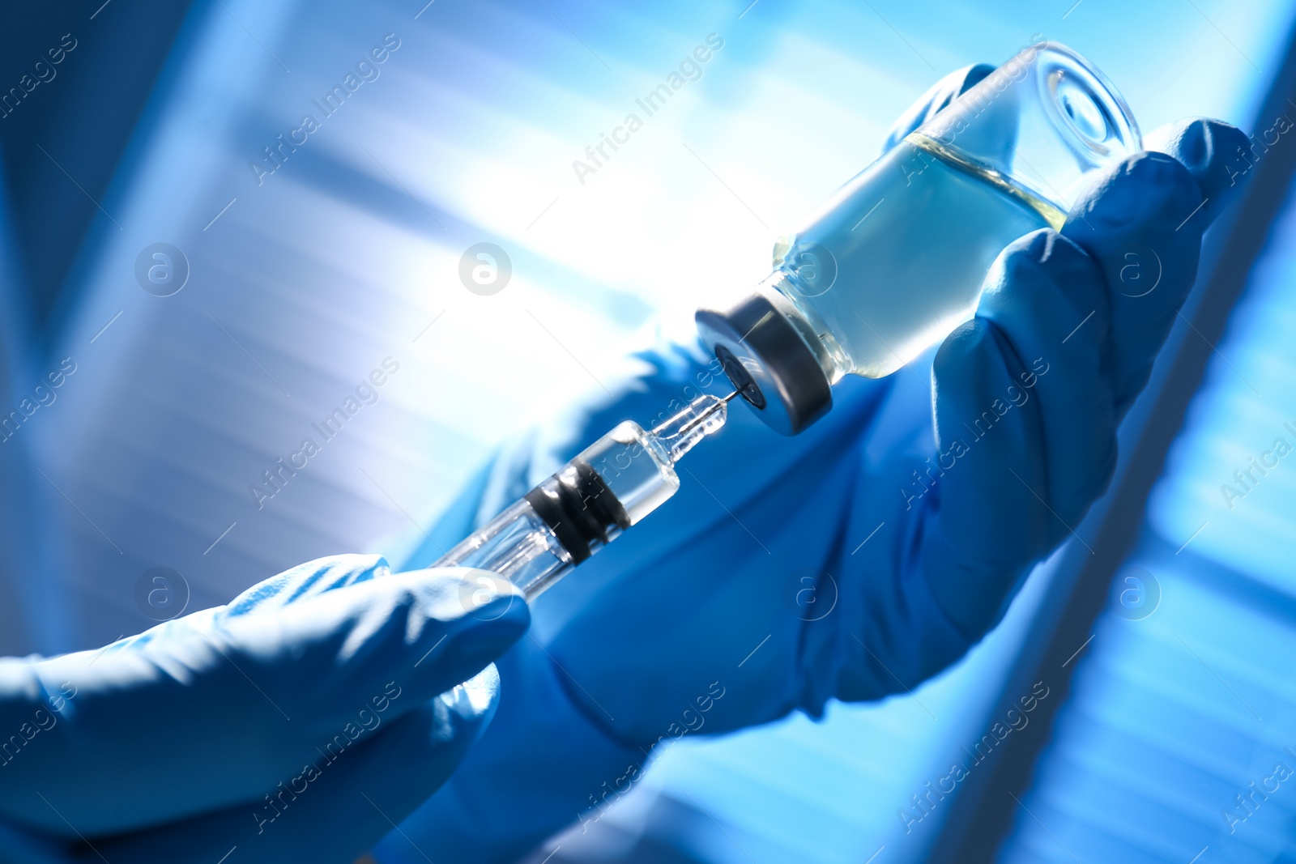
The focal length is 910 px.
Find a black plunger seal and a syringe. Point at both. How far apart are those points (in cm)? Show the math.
Black plunger seal: at (578, 509), depth ≈ 11.1 cm
Syringe: at (587, 500), depth ≈ 11.1 cm
Offset across the image ≈ 0.2 cm
Depth offset = 11.1 - 11.1 = 0.0 cm
Distance = sqrt(offset across the image^2 + depth offset^2) = sqrt(0.2^2 + 0.0^2) = 0.2 cm
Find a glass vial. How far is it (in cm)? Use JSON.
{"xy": [919, 233], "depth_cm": 10.6}
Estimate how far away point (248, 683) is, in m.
0.103
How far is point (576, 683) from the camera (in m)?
0.152
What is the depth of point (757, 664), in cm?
14.8
